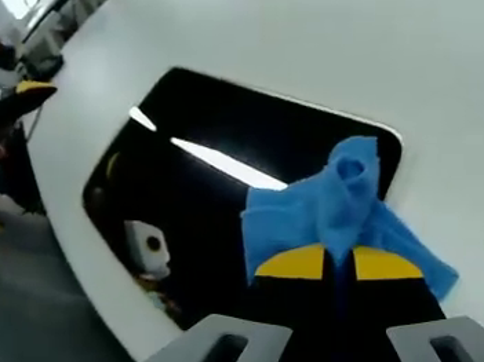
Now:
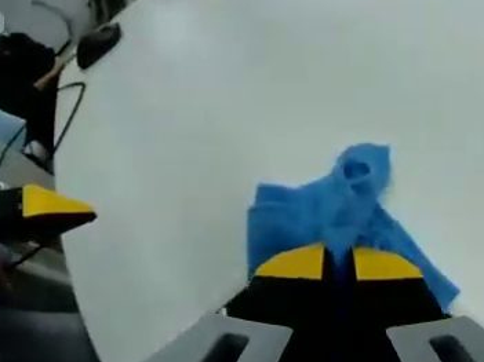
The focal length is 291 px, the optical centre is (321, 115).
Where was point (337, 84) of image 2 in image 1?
[182, 23]
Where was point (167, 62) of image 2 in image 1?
[97, 56]
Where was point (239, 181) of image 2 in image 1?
[134, 78]
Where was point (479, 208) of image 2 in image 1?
[242, 39]
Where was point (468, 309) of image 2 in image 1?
[235, 78]
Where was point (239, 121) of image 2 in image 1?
[135, 58]
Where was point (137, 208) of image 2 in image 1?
[83, 122]
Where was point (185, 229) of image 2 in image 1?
[108, 112]
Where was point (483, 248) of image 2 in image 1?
[243, 52]
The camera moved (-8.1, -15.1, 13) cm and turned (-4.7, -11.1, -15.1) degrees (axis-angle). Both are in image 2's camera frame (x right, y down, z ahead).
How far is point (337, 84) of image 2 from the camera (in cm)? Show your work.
Same point in image 1: (182, 23)
Lens distortion: too large to triangulate
Depth by eye: about 19.8 cm
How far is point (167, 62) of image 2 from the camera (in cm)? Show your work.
Same point in image 1: (97, 56)
Lens distortion: too large to triangulate
Depth by eye: about 27.3 cm
